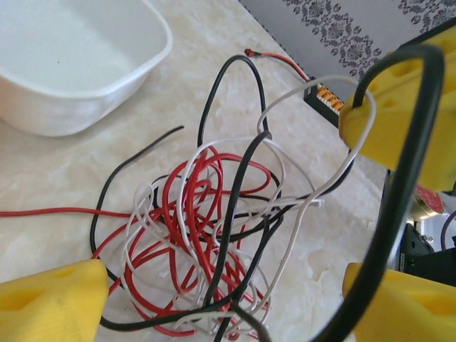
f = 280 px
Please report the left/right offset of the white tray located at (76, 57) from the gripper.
left: 0.141m

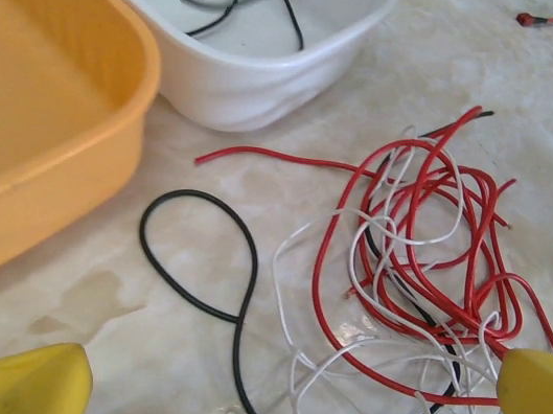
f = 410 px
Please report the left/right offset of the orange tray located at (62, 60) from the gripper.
left: 0.131m

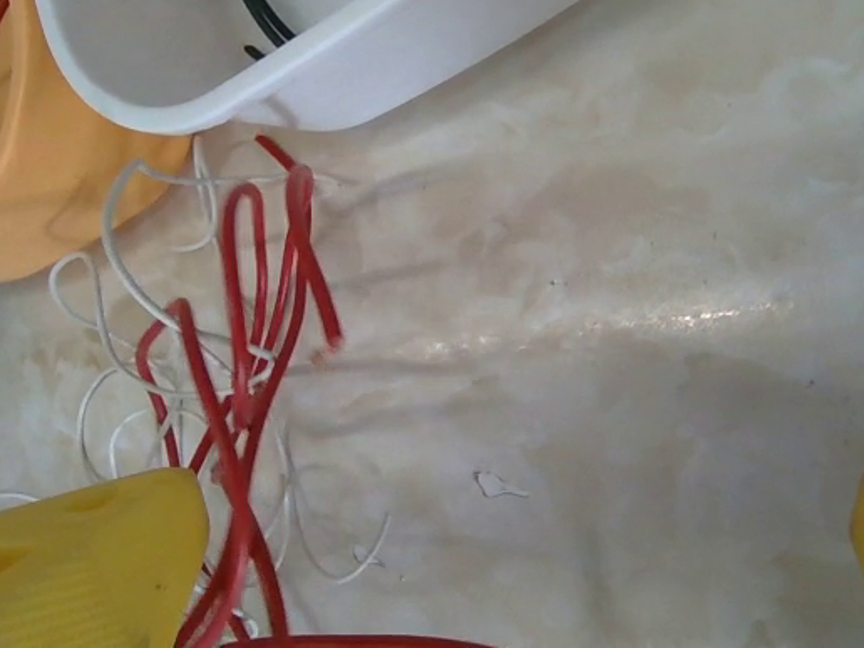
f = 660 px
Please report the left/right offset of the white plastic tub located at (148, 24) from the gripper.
left: 0.106m

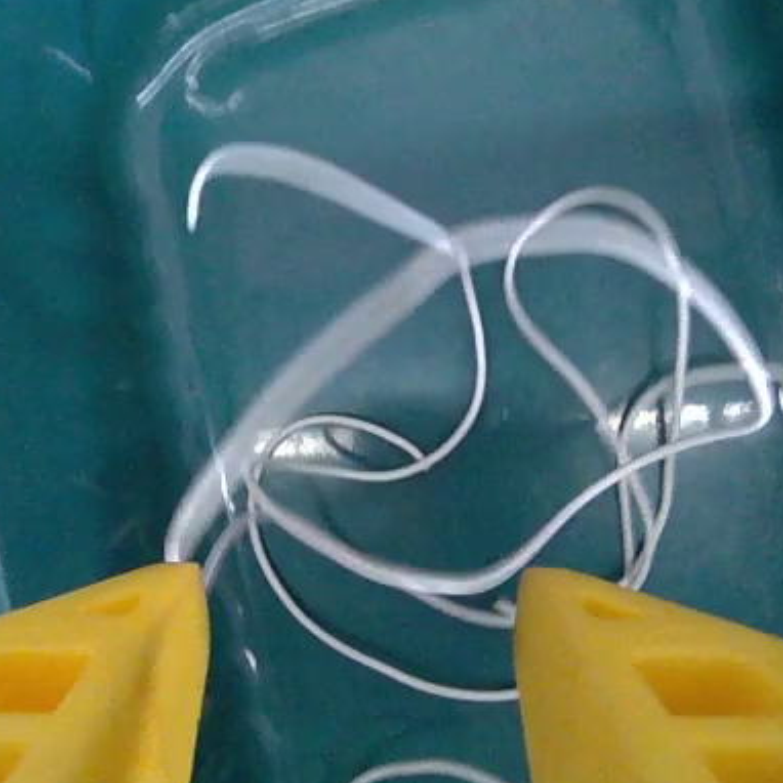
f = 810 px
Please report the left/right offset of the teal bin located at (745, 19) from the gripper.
right: 0.077m

